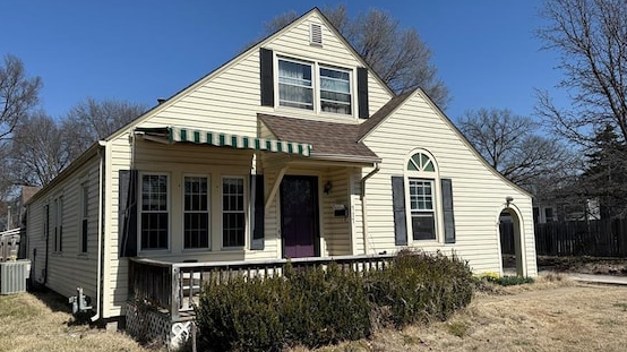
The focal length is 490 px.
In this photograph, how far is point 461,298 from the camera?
27.8 ft

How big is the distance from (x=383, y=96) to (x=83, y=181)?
7.39 meters

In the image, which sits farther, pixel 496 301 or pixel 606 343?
pixel 496 301

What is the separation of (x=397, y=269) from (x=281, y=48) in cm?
578

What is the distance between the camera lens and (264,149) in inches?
326

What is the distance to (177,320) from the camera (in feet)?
21.5

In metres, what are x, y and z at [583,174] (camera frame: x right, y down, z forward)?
(11.21, -0.05, 20.61)

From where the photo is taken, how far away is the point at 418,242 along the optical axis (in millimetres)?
11674

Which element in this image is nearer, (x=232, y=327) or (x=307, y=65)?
(x=232, y=327)

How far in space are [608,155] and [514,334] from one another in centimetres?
1388

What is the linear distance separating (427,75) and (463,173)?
1800 centimetres

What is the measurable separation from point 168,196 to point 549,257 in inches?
724

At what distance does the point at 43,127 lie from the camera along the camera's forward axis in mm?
44000

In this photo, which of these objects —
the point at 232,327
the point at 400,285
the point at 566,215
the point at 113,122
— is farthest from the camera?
the point at 113,122

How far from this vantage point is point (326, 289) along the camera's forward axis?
679cm

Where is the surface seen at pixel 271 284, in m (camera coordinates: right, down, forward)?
(-0.56, 1.44, 6.48)

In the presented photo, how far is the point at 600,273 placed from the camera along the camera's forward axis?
1715cm

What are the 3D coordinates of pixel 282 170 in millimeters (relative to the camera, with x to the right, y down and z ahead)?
(-602, -111, 9418)

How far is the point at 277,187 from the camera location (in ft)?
32.2

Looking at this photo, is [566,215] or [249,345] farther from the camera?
[566,215]

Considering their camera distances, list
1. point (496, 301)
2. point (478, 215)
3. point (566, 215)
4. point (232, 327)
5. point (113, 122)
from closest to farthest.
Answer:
point (232, 327) < point (496, 301) < point (478, 215) < point (566, 215) < point (113, 122)

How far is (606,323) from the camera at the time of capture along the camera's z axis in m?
8.10

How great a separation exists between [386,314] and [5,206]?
46.0m
